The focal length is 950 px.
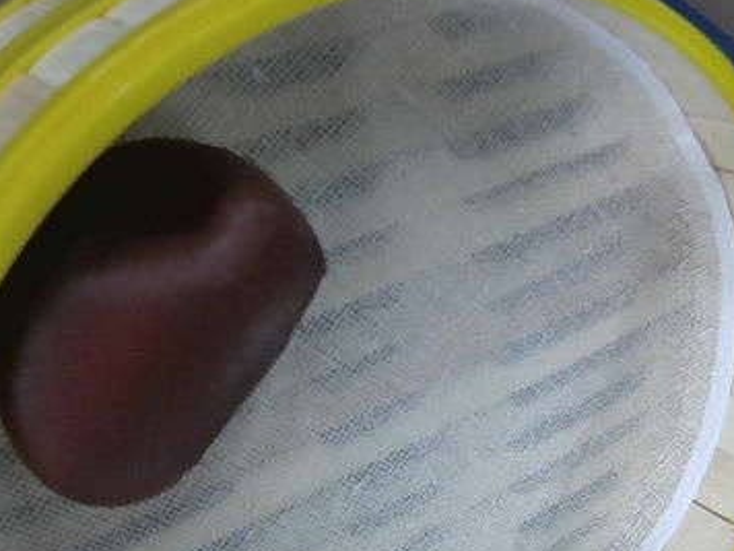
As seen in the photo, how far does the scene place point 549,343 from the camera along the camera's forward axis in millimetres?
250

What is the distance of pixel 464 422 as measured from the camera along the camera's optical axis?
0.244m

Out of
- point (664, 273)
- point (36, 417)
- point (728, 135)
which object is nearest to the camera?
point (36, 417)

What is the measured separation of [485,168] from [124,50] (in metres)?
0.099

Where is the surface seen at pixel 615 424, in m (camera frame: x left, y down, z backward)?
(-0.072, 0.043, -0.269)

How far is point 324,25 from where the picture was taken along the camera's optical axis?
7.58 inches

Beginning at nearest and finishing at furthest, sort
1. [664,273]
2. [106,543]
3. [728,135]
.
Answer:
[106,543]
[728,135]
[664,273]

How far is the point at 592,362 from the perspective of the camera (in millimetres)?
259

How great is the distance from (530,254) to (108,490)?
11.5 centimetres

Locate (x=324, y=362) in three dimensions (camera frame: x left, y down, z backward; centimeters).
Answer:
(1.0, 2.0, -22.0)

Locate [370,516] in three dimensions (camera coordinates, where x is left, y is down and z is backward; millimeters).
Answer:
(-1, 60, -237)

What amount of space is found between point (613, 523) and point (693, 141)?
0.115 metres

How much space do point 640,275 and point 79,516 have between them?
0.154m

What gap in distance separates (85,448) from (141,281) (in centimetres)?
3.3

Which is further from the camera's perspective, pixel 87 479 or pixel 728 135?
pixel 728 135

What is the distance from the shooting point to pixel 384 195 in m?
0.215

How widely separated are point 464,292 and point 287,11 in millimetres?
95

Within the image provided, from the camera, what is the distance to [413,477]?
0.790 ft

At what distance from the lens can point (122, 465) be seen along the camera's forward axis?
183 millimetres

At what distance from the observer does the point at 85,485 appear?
0.597 ft

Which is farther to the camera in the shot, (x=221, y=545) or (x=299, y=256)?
(x=221, y=545)

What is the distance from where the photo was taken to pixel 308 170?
0.668ft

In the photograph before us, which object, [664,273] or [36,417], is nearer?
[36,417]
